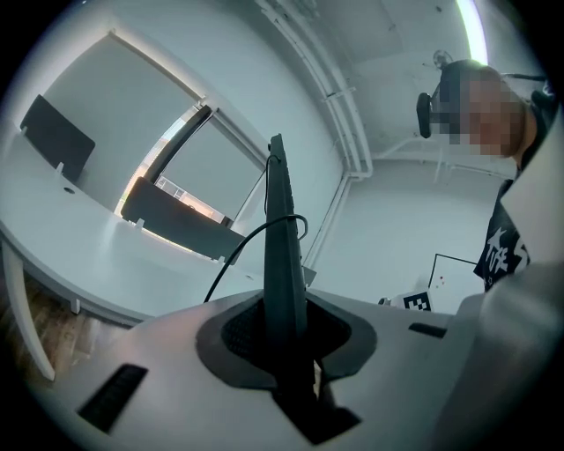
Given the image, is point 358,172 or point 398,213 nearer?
point 398,213

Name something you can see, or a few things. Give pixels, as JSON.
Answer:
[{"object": "keyboard", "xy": [283, 237]}]

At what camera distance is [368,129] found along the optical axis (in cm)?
171.1

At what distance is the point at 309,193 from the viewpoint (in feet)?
4.840

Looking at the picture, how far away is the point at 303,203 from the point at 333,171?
0.827m

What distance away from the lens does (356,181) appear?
2.055m

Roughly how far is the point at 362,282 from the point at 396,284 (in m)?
0.422

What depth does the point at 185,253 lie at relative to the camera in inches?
26.63

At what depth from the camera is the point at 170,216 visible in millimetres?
574

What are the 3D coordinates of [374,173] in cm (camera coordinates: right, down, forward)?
(165.2, -94.6, 201.2)

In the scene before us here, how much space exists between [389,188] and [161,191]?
2674mm

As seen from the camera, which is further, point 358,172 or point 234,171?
point 358,172

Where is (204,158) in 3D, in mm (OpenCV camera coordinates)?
(-572, -493, 839)

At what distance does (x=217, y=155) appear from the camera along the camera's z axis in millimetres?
893

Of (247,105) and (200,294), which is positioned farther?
(247,105)

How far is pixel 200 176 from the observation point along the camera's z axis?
2.798 feet

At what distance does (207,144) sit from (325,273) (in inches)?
79.14

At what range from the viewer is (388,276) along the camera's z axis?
134.1cm
